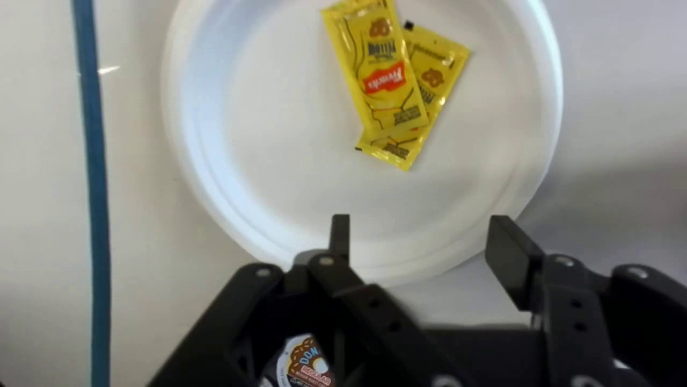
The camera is 9.3 inches above the table.
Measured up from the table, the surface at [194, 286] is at 0.0 inches.
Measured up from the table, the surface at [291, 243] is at 0.6 inches.
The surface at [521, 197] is 0.8 inches above the table.
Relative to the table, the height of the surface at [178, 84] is 0.6 inches.
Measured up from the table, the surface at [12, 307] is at 0.0 inches.
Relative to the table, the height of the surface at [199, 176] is 0.8 inches.
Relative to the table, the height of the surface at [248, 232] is 0.9 inches.
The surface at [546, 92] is 0.8 inches above the table.
